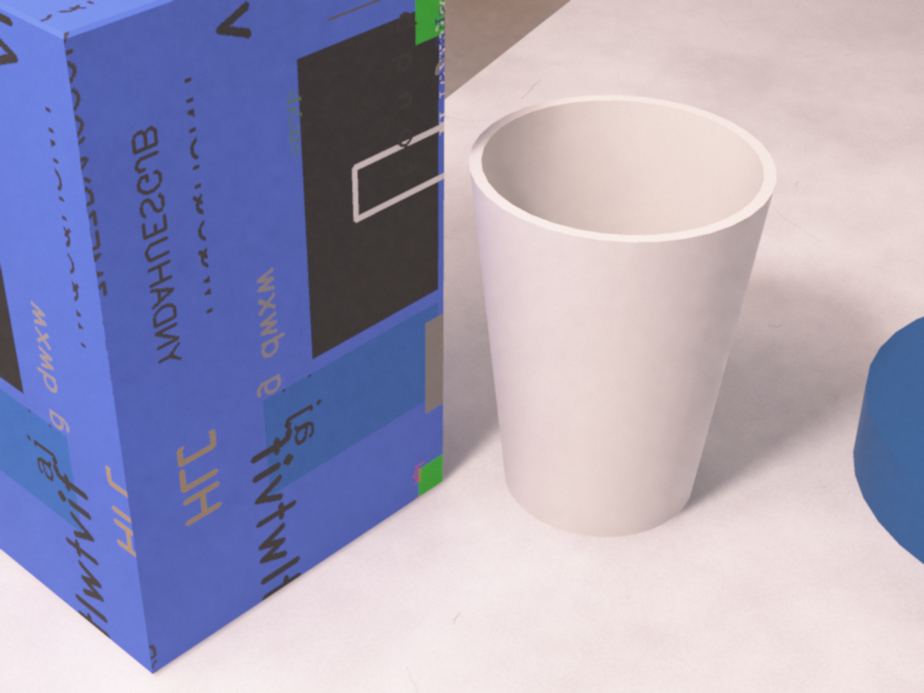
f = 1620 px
Work out how far the spot at (413, 125) is from the camera's viewpoint. Measure in centimetres. Number only.
38
How far would I have to move to get from the cup at (613, 306) to the spot at (413, 125) in a straight line? Measure in centimetres. Number only.
6
what depth is the cup at (613, 306) at
Measure in centimetres. Number only.
38
Distance, the spot at (309, 417) to the spot at (864, 342)? Measure in centimetres. Number only.
20
